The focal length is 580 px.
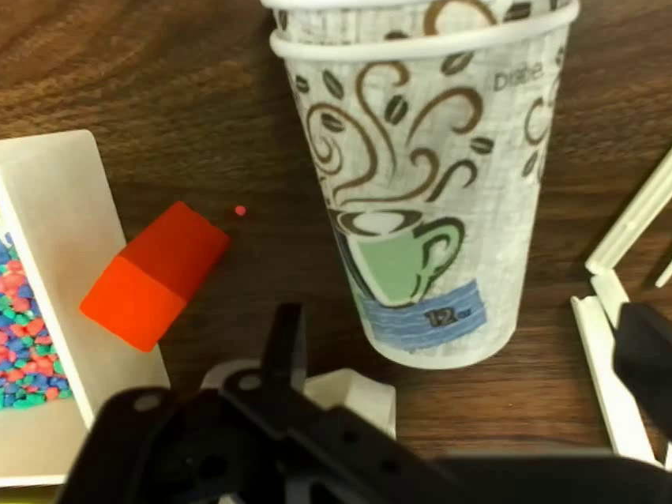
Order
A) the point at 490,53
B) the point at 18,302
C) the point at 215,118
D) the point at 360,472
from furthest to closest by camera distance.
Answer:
the point at 18,302 > the point at 215,118 > the point at 490,53 > the point at 360,472

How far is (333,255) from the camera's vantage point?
0.251m

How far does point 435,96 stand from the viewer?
143 mm

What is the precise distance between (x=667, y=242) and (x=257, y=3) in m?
0.187

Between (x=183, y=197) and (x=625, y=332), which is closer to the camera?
(x=625, y=332)

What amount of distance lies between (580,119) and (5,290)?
0.258 metres

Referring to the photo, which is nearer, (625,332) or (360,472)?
(360,472)

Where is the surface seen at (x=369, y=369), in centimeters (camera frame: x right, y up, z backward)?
(1.6, -5.5, -27.4)

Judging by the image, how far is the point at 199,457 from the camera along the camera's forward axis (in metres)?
0.113

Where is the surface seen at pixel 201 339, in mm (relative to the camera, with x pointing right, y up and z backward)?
(-63, -41, -277)

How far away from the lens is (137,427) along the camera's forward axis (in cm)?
10.1

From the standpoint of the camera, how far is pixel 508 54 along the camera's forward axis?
0.137m

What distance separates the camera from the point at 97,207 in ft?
0.787

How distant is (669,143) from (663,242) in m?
0.042

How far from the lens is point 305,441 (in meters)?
0.090

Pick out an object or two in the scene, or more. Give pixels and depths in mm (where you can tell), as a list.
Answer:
- red block (157, 276): 200 mm
- inner cup (389, 20)
- outer cup (430, 174): 156 mm

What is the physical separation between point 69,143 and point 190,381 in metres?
0.127

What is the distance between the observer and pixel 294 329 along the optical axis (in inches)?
5.50
